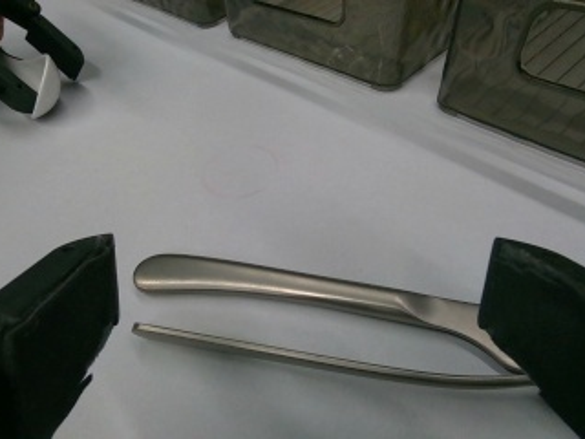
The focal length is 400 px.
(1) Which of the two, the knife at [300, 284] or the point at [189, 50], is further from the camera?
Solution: The point at [189, 50]
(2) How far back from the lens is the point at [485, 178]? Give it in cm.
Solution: About 18.5 cm
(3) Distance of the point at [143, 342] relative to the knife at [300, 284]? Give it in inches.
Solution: About 2.5 in
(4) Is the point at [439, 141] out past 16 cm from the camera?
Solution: Yes
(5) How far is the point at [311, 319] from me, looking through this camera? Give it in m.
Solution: About 0.149 m
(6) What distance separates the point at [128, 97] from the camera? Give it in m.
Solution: About 0.261 m
